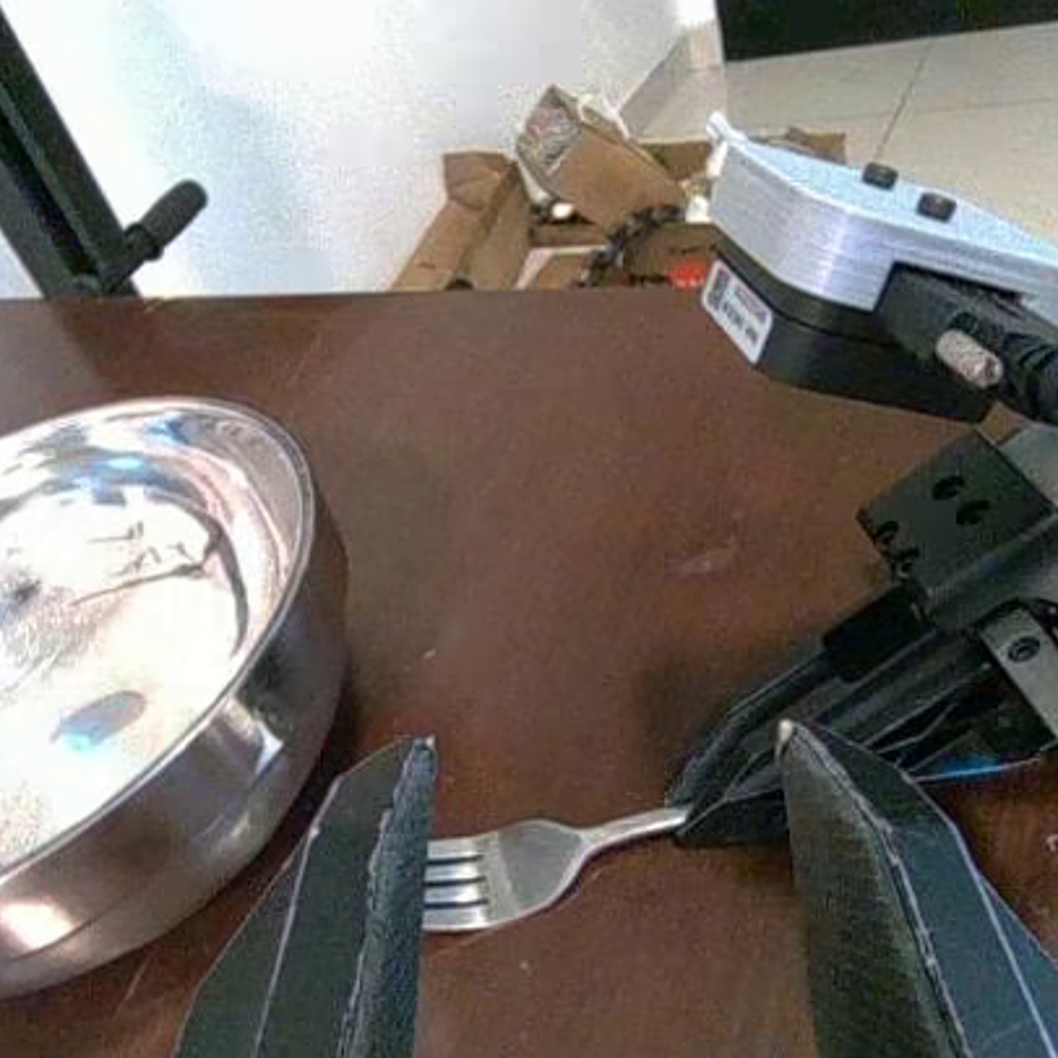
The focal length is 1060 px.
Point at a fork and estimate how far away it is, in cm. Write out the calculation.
Position in the image: (488, 879)
Opposite edges: (543, 818), (561, 894)
Size in pixels = sqrt((561 - 543)**2 + (894 - 818)**2) = 78 px
True size ~ 1.8 cm
Depth = focal length * true size / size in pixels = 1060 * 1.8 / 78 = 24.5 cm
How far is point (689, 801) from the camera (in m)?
0.233
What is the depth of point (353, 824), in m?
0.087
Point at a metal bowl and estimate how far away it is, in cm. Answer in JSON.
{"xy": [24, 710], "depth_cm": 29.7}
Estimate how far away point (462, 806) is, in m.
0.253
